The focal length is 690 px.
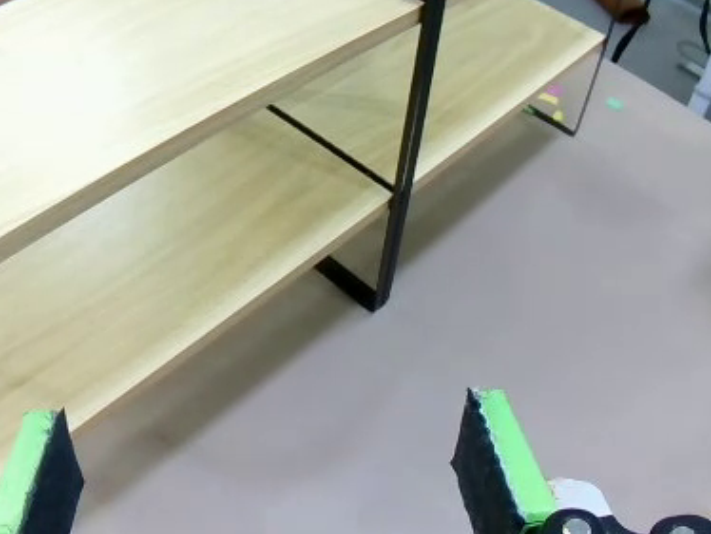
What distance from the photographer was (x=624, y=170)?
860 millimetres

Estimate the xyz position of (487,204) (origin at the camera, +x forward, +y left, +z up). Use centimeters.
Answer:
(79.4, -15.5, 7.2)

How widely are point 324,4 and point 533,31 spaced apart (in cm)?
42.7

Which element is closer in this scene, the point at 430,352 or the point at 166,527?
the point at 166,527

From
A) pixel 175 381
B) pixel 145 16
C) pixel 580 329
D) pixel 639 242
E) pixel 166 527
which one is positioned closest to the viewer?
pixel 145 16

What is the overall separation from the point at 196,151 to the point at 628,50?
266.8 centimetres

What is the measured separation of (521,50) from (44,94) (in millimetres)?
550

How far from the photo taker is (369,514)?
0.557 m

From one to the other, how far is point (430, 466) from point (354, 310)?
0.583 feet

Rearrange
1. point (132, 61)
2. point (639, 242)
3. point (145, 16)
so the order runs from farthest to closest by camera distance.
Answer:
point (639, 242), point (145, 16), point (132, 61)

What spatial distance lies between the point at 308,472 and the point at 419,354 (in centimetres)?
16.1

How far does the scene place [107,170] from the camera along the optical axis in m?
0.305

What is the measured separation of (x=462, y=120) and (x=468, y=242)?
0.535 feet

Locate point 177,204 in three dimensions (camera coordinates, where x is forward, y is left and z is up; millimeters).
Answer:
(536, 141, 50)

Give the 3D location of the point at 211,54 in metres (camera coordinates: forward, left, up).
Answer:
(0.370, 0.079, 0.120)

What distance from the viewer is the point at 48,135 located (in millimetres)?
316

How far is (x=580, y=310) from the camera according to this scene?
71.1 centimetres

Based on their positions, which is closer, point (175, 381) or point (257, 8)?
point (257, 8)

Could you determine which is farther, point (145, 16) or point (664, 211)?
point (664, 211)

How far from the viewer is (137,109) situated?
1.095ft

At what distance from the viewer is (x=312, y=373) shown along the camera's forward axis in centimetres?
63.6

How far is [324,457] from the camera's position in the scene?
0.584 m

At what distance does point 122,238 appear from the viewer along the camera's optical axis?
0.508m
